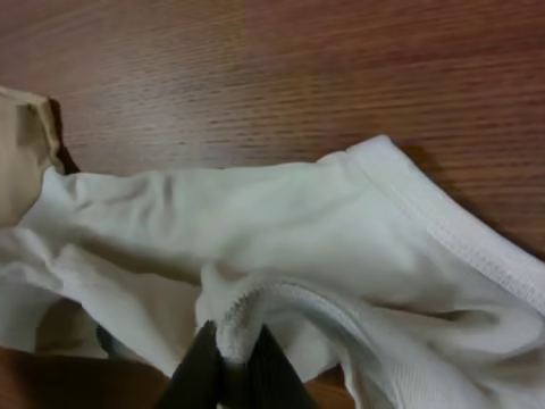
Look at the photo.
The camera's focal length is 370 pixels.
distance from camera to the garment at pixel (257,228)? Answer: About 16.5cm from the camera.
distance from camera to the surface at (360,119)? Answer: About 15.3cm from the camera.
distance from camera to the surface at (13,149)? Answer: About 22.3cm from the camera.
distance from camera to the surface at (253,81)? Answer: About 16.9cm from the camera.
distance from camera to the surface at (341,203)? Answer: About 15.0cm from the camera.
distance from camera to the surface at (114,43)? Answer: About 19.7cm from the camera.
